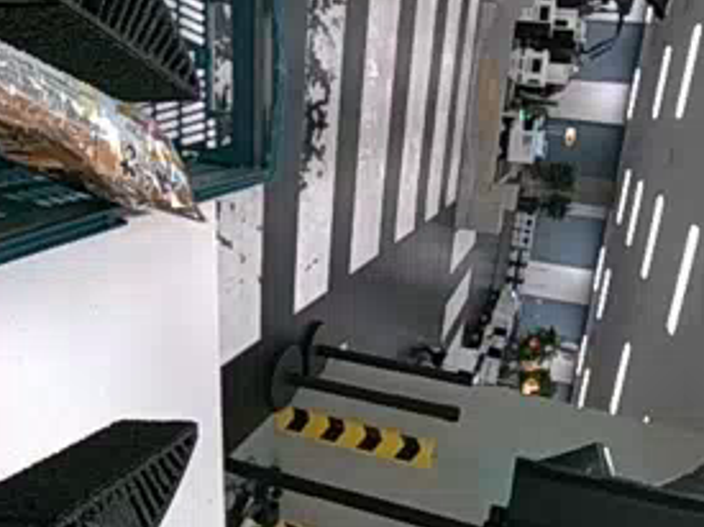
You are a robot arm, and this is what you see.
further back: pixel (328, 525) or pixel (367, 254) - Pixel (367, 254).
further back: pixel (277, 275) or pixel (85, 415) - Pixel (277, 275).
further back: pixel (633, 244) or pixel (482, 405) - Pixel (633, 244).
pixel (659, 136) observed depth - 8.81 m.
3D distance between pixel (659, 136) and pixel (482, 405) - 7.85 m.
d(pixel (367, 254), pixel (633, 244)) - 7.49 m.
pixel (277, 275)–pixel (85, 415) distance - 2.02 m.
